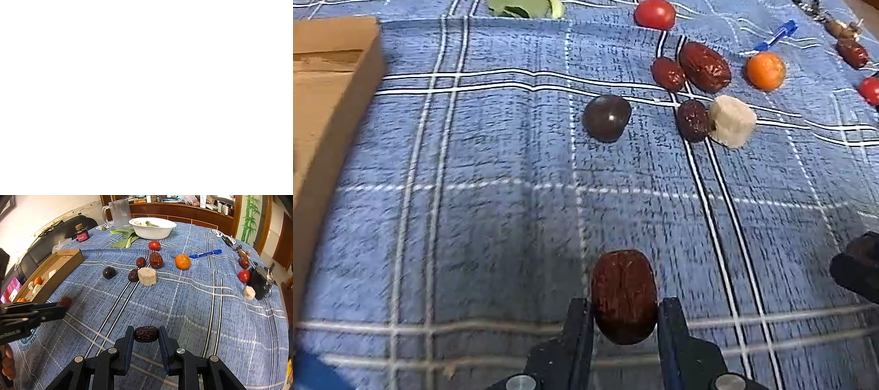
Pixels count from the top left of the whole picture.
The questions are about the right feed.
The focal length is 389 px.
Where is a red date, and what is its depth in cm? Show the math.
Pixel: (625, 304)
Edge pixels: (621, 249), (627, 345)
Size in the image = √((627 - 621)² + (345 - 249)²) = 96 px
Real size ≈ 3.1 cm
Distance from the camera = focal length · real size / size in the image = 389 · 3.1 / 96 = 12.6 cm
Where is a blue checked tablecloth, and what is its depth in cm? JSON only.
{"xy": [476, 187], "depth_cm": 17.5}
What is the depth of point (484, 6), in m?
0.26
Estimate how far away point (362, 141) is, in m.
0.17
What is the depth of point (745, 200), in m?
0.22
